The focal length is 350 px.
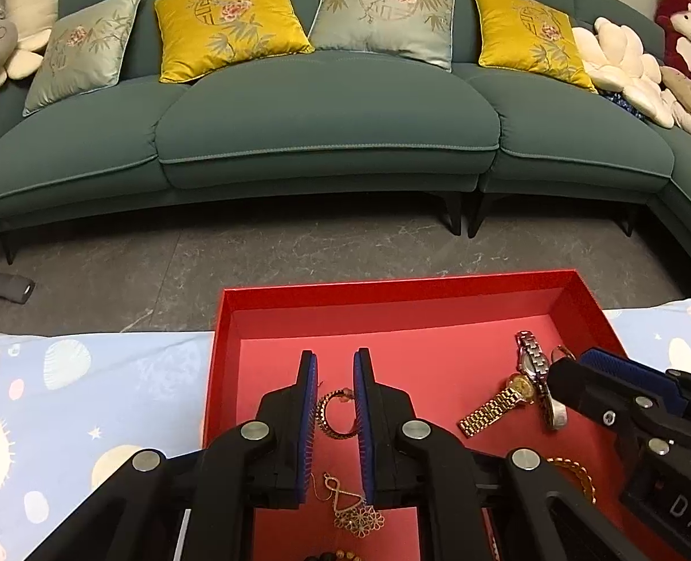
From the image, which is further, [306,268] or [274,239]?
[274,239]

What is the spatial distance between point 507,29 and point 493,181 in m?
0.564

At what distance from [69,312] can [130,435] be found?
771 millimetres

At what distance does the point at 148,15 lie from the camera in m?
0.766

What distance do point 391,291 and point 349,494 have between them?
0.118 meters

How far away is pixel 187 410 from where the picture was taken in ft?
0.624

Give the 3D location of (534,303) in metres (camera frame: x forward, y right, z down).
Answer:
(0.236, 0.140, 0.017)

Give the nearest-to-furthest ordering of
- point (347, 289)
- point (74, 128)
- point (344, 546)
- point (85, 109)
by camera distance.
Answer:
point (344, 546) < point (347, 289) < point (74, 128) < point (85, 109)

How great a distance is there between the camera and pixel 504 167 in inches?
27.68

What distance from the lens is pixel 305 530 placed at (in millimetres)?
148

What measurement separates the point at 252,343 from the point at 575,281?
22.9 cm

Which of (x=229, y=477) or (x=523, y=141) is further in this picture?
(x=523, y=141)

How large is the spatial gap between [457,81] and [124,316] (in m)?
0.960

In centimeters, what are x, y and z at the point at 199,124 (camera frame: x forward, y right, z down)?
(59.4, -28.0, -29.9)

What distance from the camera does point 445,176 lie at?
0.728m

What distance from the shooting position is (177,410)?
0.624ft

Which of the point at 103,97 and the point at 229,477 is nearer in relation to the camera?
the point at 229,477

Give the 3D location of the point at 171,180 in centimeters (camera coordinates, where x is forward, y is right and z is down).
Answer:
(64.4, -35.4, -20.5)

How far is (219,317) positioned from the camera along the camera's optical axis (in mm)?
180

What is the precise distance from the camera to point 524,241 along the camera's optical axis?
3.015 feet

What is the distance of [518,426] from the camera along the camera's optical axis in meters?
0.189

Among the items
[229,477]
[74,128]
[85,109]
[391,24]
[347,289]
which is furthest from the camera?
[391,24]

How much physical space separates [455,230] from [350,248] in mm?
298
